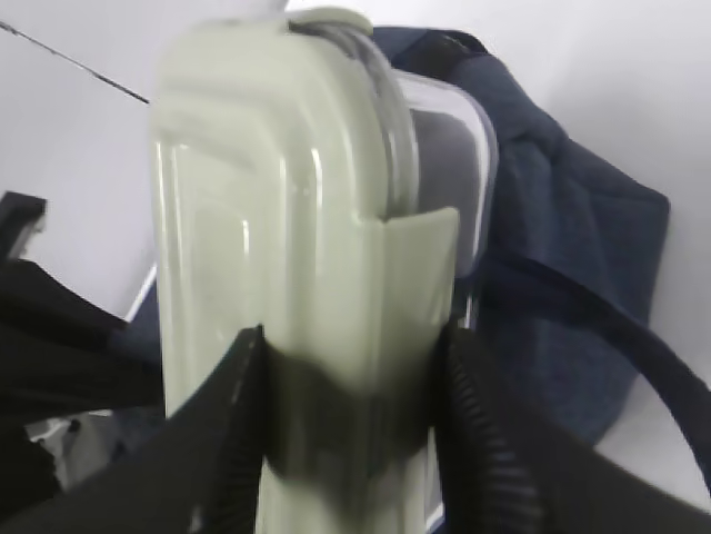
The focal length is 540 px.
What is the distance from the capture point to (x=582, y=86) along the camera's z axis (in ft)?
1.16

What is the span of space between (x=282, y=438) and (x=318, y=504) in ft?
0.05

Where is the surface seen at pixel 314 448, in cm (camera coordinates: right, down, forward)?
(-0.8, 3.8, 10.4)

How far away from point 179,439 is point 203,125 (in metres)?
0.07

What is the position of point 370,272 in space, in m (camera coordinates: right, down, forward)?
(0.002, 0.004, 0.093)

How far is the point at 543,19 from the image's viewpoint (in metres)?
0.40

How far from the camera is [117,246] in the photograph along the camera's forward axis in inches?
29.84

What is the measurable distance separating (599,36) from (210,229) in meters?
0.33

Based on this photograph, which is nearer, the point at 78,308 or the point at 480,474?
the point at 480,474

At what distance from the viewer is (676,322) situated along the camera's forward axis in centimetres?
26.7

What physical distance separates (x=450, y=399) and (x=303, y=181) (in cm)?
4.7

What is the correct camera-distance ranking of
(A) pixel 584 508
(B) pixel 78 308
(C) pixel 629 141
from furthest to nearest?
(C) pixel 629 141
(B) pixel 78 308
(A) pixel 584 508

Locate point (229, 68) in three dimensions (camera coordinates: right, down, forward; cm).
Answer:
(-2.7, -3.7, 11.3)

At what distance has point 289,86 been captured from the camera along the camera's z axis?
10.0 centimetres

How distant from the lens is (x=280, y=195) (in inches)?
3.85

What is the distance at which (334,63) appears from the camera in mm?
96

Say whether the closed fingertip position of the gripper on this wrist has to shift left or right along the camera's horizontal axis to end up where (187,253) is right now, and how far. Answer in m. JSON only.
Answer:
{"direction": "left", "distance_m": 0.042}

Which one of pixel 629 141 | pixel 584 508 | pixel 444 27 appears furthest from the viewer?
pixel 444 27

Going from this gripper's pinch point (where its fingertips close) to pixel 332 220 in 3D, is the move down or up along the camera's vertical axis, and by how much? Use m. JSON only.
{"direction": "up", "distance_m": 0.030}

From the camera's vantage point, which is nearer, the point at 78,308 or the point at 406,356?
the point at 406,356

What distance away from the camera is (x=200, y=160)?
0.13 meters

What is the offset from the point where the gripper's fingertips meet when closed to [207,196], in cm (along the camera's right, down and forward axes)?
(-3.4, -3.7, 0.5)

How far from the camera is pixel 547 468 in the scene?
0.224ft

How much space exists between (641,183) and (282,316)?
0.27m

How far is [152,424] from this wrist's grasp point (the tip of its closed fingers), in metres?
0.14

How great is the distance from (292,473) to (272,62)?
80mm
